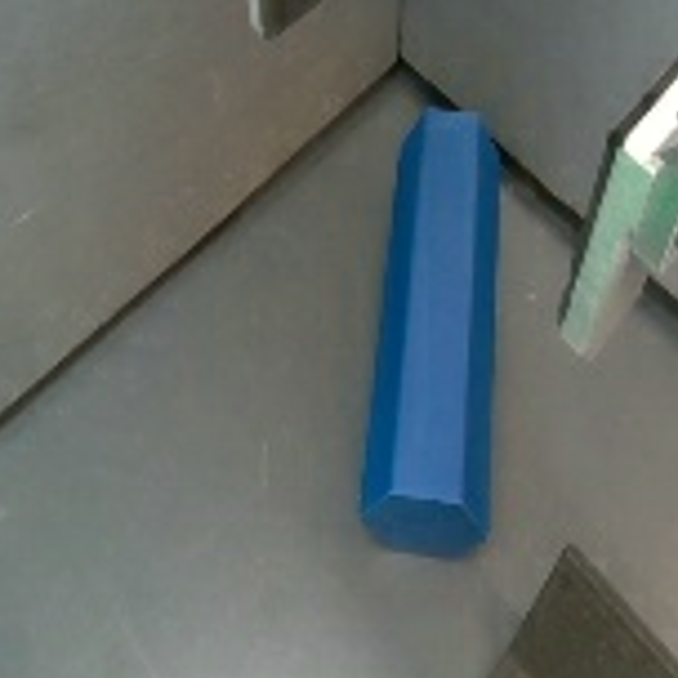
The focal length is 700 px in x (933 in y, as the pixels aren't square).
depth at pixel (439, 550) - 28.4 cm.
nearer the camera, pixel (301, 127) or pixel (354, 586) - Pixel (354, 586).
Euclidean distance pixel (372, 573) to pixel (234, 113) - 18.4 cm.
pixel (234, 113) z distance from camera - 35.6 cm.
